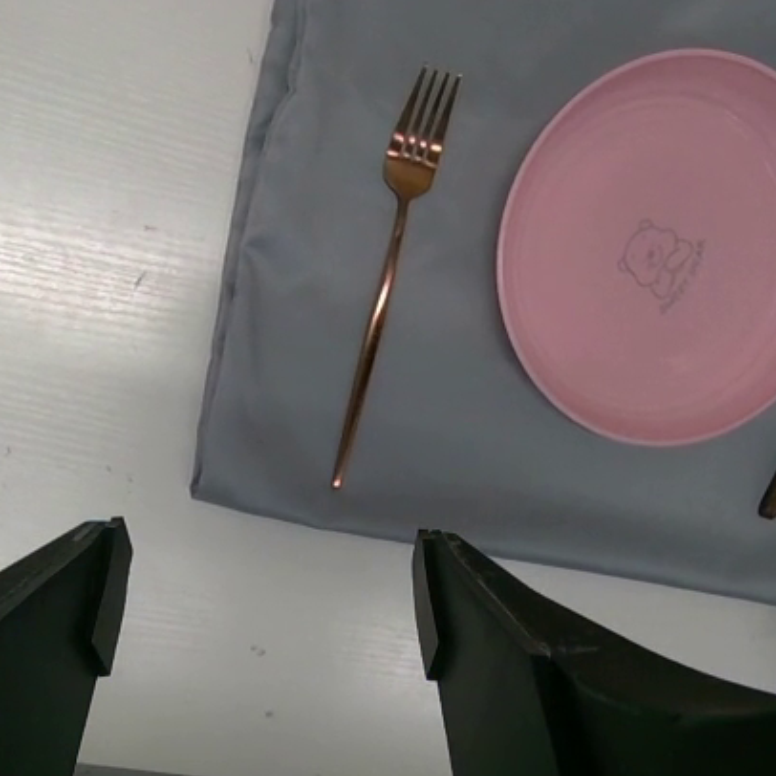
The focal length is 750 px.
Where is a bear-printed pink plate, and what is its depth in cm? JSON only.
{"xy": [675, 251], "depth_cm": 40.6}
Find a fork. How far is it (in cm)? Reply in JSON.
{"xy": [417, 146], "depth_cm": 37.9}
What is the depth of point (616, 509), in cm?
43.1
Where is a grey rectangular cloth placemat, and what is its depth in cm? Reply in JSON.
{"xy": [463, 452], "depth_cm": 41.3}
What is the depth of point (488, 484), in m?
0.418
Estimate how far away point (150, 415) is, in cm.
39.1
